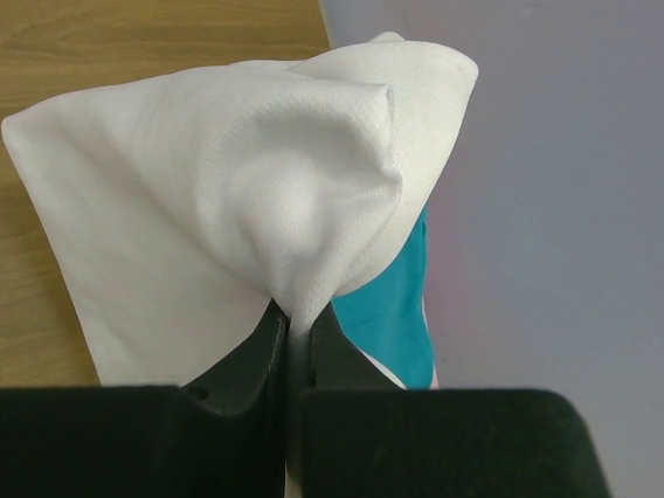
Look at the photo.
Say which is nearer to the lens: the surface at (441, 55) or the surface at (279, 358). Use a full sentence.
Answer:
Of the surface at (441, 55) and the surface at (279, 358), the shallower in depth is the surface at (279, 358).
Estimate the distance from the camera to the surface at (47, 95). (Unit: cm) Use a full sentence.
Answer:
The camera is separated from the surface at (47, 95) by 34.2 cm.
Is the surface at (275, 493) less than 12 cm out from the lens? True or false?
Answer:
true
